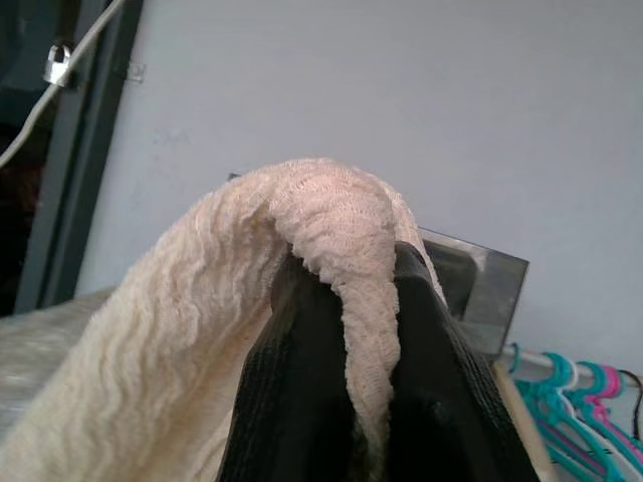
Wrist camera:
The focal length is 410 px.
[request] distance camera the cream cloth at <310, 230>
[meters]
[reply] About 0.070 m
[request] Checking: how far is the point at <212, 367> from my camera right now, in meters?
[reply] About 0.094 m
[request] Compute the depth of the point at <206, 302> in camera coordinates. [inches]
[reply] About 3.5 in
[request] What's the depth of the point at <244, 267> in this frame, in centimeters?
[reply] About 8.9 cm
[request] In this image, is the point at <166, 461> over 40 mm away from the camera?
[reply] Yes
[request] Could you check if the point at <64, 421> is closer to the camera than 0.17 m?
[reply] Yes
